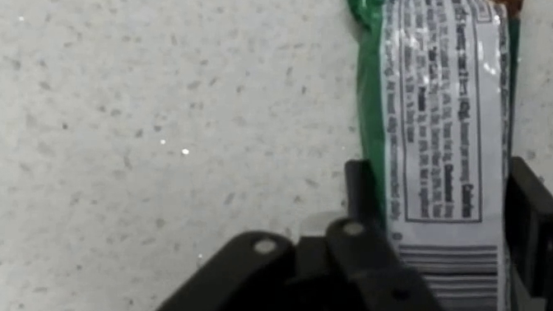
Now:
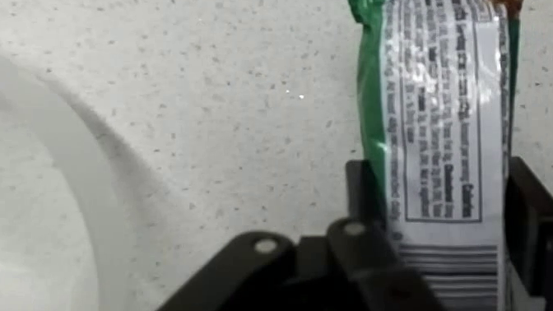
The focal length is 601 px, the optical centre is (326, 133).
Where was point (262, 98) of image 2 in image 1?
[119, 152]
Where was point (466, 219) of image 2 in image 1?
moved
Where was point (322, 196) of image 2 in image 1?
out of view
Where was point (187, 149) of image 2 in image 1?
out of view
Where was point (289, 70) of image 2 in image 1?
[166, 107]
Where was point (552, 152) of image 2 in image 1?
out of view
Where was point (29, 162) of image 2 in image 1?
out of view
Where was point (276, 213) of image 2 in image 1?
out of view
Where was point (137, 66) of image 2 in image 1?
out of view
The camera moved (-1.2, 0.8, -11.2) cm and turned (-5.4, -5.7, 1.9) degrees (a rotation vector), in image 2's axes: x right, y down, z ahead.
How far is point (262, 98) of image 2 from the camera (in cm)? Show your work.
In image 1: (119, 152)
Lens distortion: small
Without the rotation = (119, 152) rotated by (5.4, 5.7, -1.9) degrees = (184, 101)
Shift in x = 184 - 262 = -78 px
Pixels from centre = 184 - 326 = -142 px
Depth = (focal length · move right - pixels from centre · move ahead) / shift = (601 · (-1.2) - (-142) · (-11.2)) / (-78) = (-721.2 - 1590.4) / (-78) = -2311.6 / (-78) = 29.6 cm
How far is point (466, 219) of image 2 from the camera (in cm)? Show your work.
In image 1: it moved, so can't triangulate
Depth by eye ≈ 15.6 cm
